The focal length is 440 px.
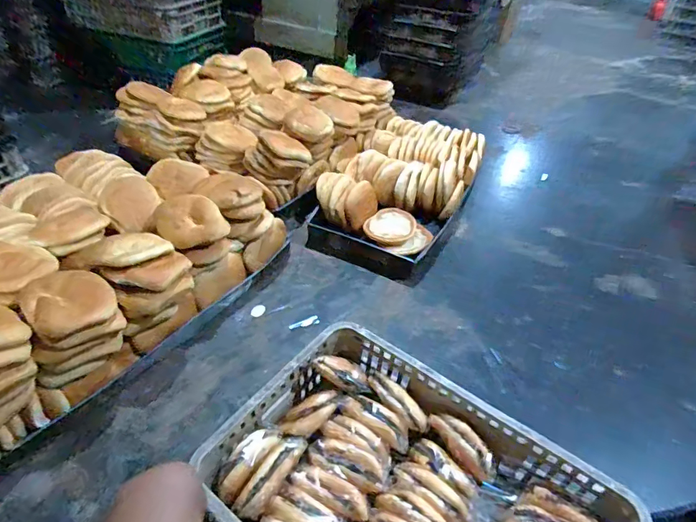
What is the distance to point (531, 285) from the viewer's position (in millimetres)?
1323

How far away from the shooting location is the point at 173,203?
3.533 ft

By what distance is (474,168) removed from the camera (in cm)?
160.7

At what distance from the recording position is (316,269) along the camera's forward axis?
4.248 feet

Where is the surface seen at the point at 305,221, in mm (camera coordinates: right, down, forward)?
(-135, -128, 1401)

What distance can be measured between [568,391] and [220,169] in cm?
119.7

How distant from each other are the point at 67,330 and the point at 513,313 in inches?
41.76

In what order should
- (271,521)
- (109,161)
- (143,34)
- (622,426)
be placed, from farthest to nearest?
(143,34), (109,161), (622,426), (271,521)

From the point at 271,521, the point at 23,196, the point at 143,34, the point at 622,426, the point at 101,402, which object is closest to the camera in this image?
the point at 271,521

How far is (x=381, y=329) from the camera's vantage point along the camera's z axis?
1.17 metres

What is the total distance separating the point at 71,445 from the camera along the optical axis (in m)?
0.88

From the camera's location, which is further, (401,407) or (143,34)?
(143,34)

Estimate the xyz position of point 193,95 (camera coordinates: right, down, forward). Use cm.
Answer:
(-55.5, -59.3, 156.5)

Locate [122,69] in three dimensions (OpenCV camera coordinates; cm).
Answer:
(-110.2, -93.5, 213.9)

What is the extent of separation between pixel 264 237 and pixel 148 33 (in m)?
1.47

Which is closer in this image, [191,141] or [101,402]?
[101,402]

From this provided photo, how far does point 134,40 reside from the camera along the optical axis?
206.2 cm

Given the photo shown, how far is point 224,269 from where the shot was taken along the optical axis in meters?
1.09

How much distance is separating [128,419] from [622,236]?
177.2 cm

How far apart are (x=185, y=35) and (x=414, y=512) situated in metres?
2.25

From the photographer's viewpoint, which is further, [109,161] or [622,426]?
[109,161]

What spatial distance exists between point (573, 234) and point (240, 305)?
1.32 meters

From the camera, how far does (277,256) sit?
1268 millimetres
